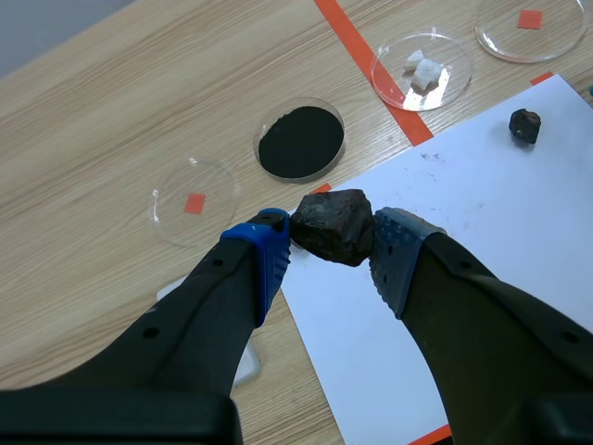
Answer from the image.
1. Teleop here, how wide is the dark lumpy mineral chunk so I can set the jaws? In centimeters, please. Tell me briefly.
Looks like 3.2 cm.
